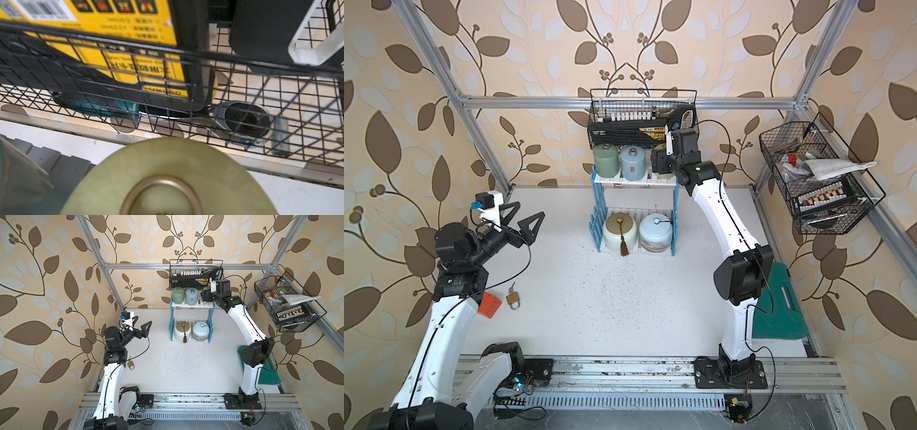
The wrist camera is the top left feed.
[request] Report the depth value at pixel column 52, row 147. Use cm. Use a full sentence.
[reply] The distance from the camera to pixel column 52, row 147 is 50.5 cm.
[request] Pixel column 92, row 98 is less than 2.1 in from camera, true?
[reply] Nope.
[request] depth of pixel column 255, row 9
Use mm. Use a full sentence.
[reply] Pixel column 255, row 9 is at a depth of 121 mm.
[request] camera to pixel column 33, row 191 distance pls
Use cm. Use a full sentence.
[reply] From the lens, pixel column 33, row 191 is about 10.0 cm away.
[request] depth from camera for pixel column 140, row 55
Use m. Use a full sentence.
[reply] The estimated depth of pixel column 140, row 55 from the camera is 0.078 m.
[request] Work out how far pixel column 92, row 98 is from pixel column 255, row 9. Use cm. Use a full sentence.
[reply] From pixel column 92, row 98 to pixel column 255, row 9 it is 10.7 cm.
